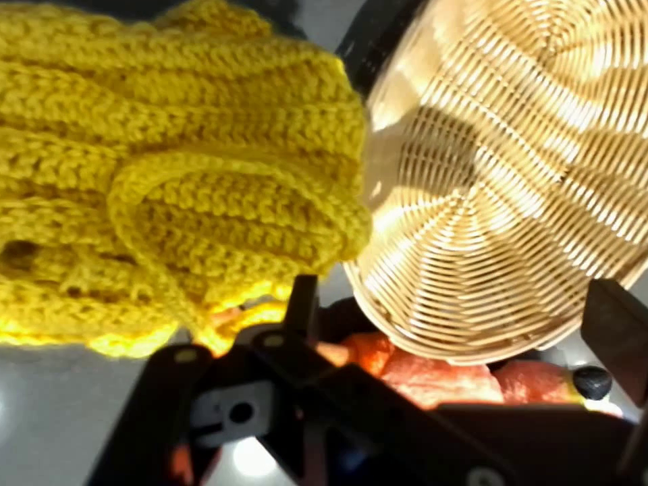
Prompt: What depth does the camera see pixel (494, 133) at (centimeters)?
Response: Maybe 25.3 centimeters.

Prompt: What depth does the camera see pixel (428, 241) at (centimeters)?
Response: Maybe 26.4 centimeters.

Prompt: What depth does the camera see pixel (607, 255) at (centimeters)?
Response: Maybe 24.1 centimeters.

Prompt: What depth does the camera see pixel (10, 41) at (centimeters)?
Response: Maybe 17.1 centimeters.

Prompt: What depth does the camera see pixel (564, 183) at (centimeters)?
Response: Maybe 26.5 centimeters.

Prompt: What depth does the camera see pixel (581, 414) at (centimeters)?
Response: Maybe 9.1 centimeters.

